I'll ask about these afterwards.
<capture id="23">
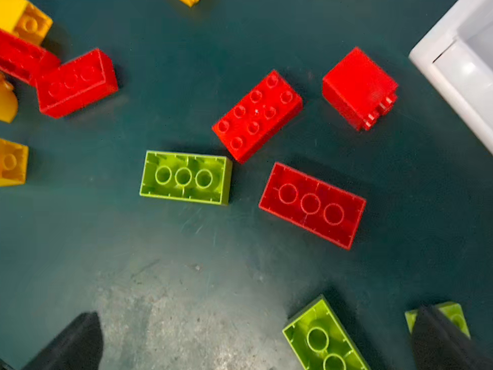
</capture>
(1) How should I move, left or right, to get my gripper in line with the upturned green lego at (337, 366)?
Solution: Right
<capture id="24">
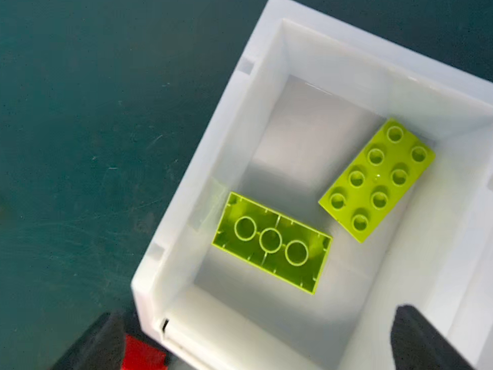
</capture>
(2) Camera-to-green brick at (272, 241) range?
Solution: Approximately 197 mm
